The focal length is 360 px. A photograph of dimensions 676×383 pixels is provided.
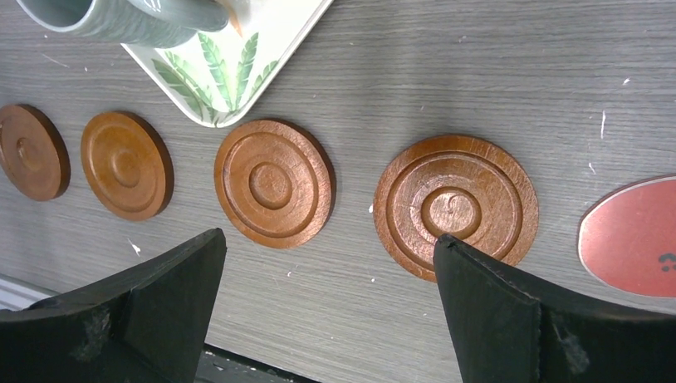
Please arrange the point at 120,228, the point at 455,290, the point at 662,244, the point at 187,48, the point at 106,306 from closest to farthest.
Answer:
the point at 106,306 → the point at 455,290 → the point at 662,244 → the point at 187,48 → the point at 120,228

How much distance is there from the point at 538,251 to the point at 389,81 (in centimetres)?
15.5

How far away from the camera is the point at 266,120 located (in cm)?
28.4

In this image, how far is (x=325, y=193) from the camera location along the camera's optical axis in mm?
278

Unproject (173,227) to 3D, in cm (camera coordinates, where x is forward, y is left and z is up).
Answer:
(36.2, 16.8, -3.6)

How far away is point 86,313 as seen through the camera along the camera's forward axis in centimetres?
6.7

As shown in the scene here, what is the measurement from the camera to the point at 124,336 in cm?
7.8

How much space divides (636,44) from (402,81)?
5.07 inches

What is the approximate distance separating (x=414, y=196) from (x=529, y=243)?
0.263 feet

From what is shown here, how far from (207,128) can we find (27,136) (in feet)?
0.785

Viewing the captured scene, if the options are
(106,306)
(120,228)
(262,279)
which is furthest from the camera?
(120,228)

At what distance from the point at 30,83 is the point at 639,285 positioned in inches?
22.35

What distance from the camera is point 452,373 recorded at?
296 millimetres

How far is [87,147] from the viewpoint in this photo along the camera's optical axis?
0.354 meters

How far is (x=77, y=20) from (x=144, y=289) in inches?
9.23

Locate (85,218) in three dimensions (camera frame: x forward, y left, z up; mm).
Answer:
(408, 291, -31)

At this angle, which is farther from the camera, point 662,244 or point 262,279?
point 262,279

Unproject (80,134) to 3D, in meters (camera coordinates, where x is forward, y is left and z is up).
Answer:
(0.372, 0.271, 0.060)

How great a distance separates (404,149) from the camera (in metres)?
0.257

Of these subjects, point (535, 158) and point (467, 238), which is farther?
point (467, 238)

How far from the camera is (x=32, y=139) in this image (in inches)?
15.20

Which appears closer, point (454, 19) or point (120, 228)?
point (454, 19)

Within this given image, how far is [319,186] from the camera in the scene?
27.8cm
